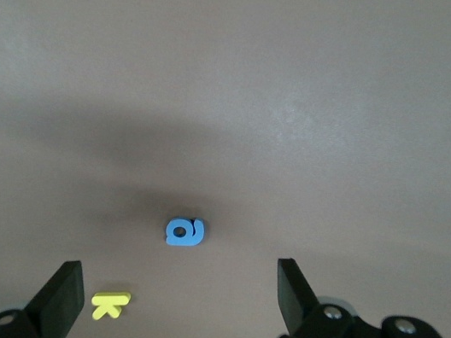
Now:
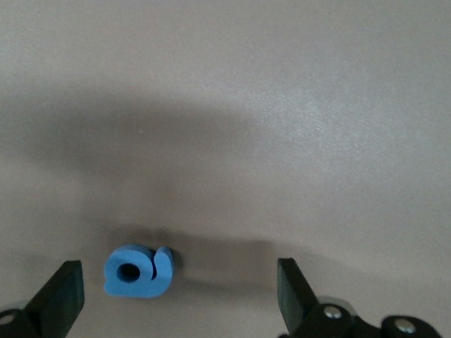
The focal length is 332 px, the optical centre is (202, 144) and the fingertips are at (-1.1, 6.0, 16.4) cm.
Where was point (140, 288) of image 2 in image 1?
[186, 240]
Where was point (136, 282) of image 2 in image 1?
[183, 237]
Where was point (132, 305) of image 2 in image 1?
[182, 249]
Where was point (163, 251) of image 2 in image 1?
[199, 220]
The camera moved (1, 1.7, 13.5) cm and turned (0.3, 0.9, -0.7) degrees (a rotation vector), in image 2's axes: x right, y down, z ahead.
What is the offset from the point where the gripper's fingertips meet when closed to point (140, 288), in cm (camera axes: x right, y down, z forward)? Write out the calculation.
Match in image 1: (186, 240)
Lens distortion: small
Without the rotation = (186, 240) rotated by (-0.3, -0.9, 0.7) degrees = (180, 242)
Disparity in y = 242 - 288 = -46 px
Pixels from centre = 242 - 144 = 98 px
Depth = (focal length * move down - pixels from centre * move ahead) / disparity = (332 * 1.7 - 98 * 13.5) / (-46) = (564.4 - 1323) / (-46) = -758.6 / (-46) = 16.5 cm
Right of the camera = (x - centre x) * depth / focal length = (140 - 202) * 16.5 / 332 = -3.1 cm
Down from the camera = (y - centre y) * depth / focal length = (288 - 144) * 16.5 / 332 = 7.2 cm
From the fingertips = (right, down, depth) - fingertips = (-3.1, 7.2, 16.5) - (-1.1, 6.0, 16.4) = (-2.0, 1.2, 0.1) cm
Would closing now pinch that exact spot? maybe
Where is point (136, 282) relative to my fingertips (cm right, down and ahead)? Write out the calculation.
Match in image 1: (183, 237)
Lens distortion: small
Without the rotation = (183, 237) rotated by (-0.3, -0.9, 0.7) degrees = (177, 239)
Disparity in y = 239 - 282 = -43 px
Pixels from centre = 239 - 144 = 95 px
Depth = (focal length * move down - pixels from centre * move ahead) / disparity = (332 * 1.7 - 95 * 13.5) / (-43) = (564.4 - 1282.5) / (-43) = -718.1 / (-43) = 16.7 cm
Right of the camera = (x - centre x) * depth / focal length = (136 - 202) * 16.7 / 332 = -3.3 cm
Down from the camera = (y - centre y) * depth / focal length = (282 - 144) * 16.7 / 332 = 6.9 cm
From the fingertips = (right, down, depth) - fingertips = (-3.3, 6.9, 16.7) - (-1.1, 6.0, 16.4) = (-2.2, 0.9, 0.3) cm
Would closing now pinch that exact spot? maybe
